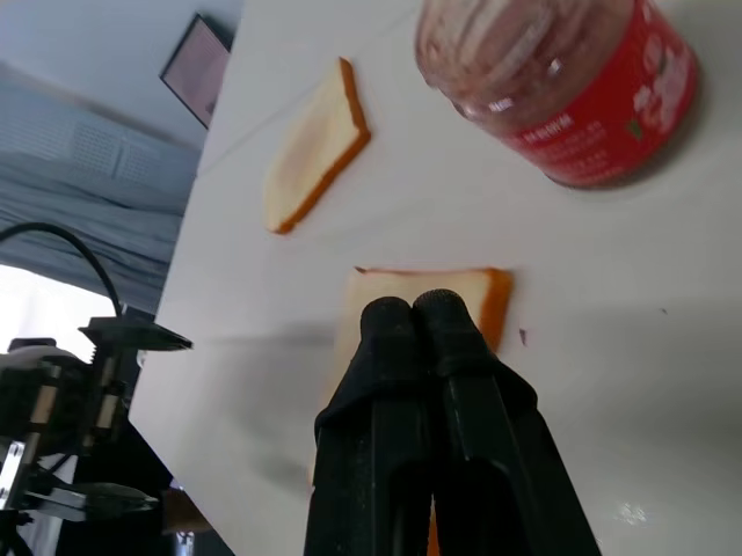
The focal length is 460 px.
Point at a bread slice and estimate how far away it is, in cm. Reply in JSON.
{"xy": [331, 132], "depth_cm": 33.6}
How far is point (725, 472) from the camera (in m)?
0.123
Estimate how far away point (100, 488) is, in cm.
22.2
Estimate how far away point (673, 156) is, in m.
0.154
